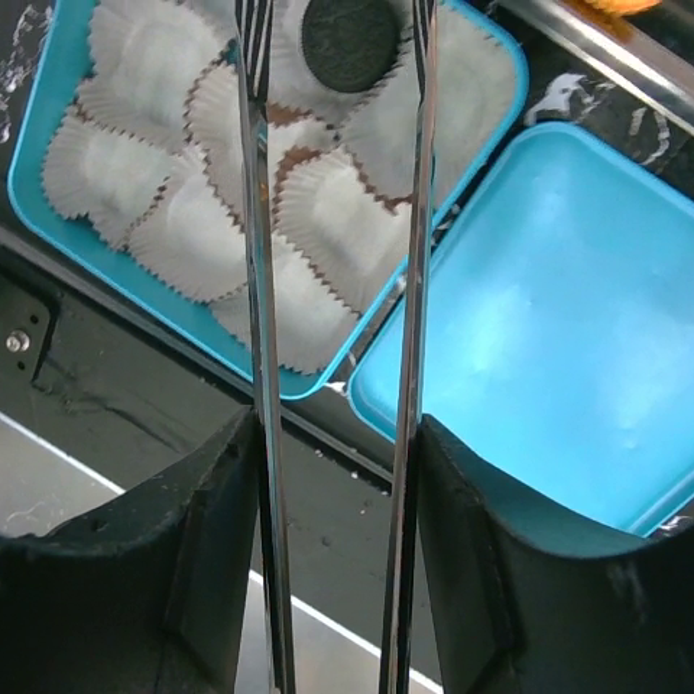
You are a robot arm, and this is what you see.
distance left right from fingers to the black cookie at pixel (349, 36)? Measure in millimetres. Positive means right.
=> +5
How far ahead of the fingertips is the black cookie at pixel (349, 36), measured along the gripper's pointing direction? Measure in millimetres.
=> 186
